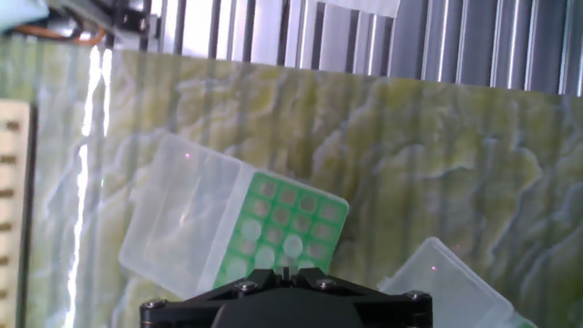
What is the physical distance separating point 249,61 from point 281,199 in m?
0.205

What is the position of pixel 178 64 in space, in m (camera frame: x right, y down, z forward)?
(-0.133, -0.110, 0.473)

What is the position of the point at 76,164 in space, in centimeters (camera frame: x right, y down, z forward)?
(-24.9, 0.5, 47.4)

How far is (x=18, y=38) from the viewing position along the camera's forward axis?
0.475 metres

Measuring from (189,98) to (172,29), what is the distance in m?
0.082

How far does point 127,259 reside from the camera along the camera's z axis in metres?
0.473

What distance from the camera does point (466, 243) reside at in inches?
18.38

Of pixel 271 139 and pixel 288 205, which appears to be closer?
pixel 288 205

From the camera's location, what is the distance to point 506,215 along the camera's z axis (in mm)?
466

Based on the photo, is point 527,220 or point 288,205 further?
point 527,220

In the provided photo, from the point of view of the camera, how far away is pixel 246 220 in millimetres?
335

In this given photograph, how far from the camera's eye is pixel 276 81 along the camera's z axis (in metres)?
0.471

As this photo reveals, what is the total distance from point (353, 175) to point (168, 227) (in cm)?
22.0

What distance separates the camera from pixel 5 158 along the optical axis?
0.459 metres

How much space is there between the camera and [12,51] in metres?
0.475

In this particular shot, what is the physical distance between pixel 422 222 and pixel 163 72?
34.1cm

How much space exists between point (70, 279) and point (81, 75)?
0.234 meters

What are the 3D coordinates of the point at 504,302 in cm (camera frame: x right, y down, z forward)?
(18.0, 12.2, 35.5)

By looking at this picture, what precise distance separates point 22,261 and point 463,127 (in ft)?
1.724

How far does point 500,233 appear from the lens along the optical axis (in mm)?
466
